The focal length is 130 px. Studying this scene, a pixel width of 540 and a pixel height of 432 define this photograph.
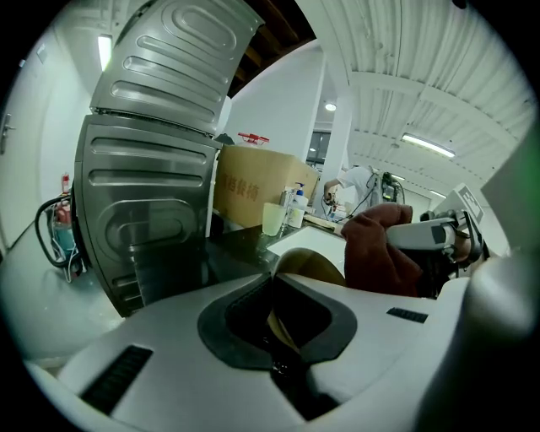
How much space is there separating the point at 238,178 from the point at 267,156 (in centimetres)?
22.7

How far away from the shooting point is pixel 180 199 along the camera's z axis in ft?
1.478

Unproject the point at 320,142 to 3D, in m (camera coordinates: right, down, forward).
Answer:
(2.045, -2.954, 4.689)

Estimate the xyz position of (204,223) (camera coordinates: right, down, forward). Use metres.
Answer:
(-0.325, 0.048, 0.585)

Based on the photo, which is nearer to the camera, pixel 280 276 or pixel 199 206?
pixel 280 276

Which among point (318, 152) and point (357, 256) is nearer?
point (357, 256)

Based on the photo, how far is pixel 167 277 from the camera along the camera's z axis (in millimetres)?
165

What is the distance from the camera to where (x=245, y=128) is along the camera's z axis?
140.9cm

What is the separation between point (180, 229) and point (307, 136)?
47.77 inches

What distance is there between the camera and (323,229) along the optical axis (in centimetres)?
68.8

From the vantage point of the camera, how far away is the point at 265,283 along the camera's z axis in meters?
0.091

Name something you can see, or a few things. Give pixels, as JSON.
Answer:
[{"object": "bowl", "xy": [310, 267]}]

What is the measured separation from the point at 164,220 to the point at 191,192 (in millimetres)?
154

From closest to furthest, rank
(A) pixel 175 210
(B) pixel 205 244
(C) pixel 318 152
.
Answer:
(B) pixel 205 244, (A) pixel 175 210, (C) pixel 318 152

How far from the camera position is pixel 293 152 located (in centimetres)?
113.2

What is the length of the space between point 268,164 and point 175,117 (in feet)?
1.444

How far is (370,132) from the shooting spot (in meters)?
2.475

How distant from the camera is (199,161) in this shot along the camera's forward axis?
46.0 cm
